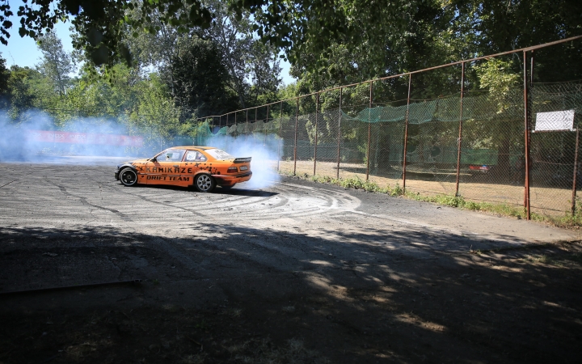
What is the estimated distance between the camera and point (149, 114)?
118 ft

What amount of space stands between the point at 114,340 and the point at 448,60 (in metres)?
20.2

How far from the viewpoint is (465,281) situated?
4.81 metres

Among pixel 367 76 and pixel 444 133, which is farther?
pixel 444 133

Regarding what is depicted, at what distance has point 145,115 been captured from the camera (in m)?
36.3

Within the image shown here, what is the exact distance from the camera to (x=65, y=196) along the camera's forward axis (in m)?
10.8

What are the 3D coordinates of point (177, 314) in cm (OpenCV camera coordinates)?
(-103, 119, 358)

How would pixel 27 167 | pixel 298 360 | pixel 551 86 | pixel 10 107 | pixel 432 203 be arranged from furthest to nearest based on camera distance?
1. pixel 10 107
2. pixel 27 167
3. pixel 551 86
4. pixel 432 203
5. pixel 298 360

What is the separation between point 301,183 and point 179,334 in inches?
548

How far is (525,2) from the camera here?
17.1m

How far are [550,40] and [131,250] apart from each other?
2085cm

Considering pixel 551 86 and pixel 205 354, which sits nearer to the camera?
pixel 205 354

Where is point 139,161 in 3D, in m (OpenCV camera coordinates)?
(-5.27, -0.72, 13.78)

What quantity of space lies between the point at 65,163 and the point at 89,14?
23.8 m

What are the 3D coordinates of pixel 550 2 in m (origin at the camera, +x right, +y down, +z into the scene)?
(9.85, -6.81, 15.08)

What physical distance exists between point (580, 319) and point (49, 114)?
4324 centimetres

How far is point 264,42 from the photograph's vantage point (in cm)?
573

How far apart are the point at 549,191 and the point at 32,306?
54.4ft

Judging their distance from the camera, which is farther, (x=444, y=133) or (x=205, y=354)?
(x=444, y=133)

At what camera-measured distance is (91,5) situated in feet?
10.3

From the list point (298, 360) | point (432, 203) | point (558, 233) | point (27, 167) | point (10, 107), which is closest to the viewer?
point (298, 360)

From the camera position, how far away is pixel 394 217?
29.8 ft

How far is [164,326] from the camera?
334cm
